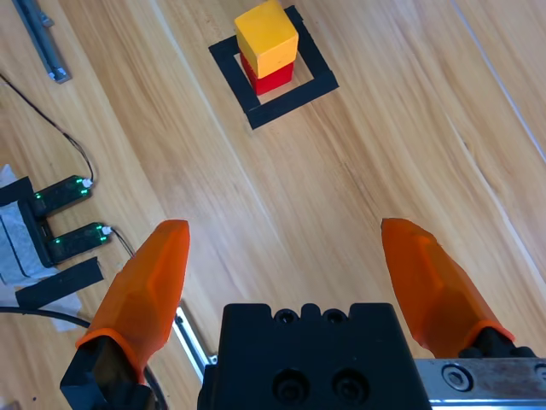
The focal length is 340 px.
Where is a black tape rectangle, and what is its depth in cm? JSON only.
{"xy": [84, 273], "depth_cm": 33.5}
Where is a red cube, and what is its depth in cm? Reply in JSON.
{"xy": [277, 79], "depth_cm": 32.9}
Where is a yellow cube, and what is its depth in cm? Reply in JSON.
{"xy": [266, 32], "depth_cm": 27.2}
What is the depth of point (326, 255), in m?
0.339
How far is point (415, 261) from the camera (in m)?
0.118
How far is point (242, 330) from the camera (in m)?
0.076
